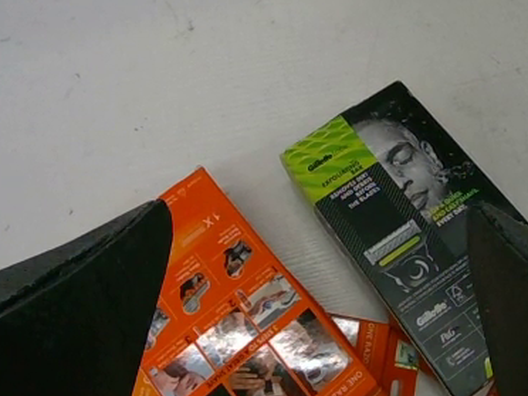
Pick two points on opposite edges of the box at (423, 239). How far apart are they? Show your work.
True size ≈ 9.5 cm
Edges: (368, 280), (495, 188)
Size in the image = √((495 − 368)² + (280 − 188)²) = 157 px
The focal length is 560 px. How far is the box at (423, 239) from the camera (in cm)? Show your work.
Distance from the camera = focal length × true size / size in the image = 560 × 9.5 / 157 = 33.9 cm
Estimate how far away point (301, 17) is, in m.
0.46
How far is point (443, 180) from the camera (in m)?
0.34
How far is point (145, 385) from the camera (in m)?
0.33
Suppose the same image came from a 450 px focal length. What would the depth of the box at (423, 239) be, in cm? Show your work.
Distance from the camera = focal length × true size / size in the image = 450 × 9.5 / 157 = 27.2 cm
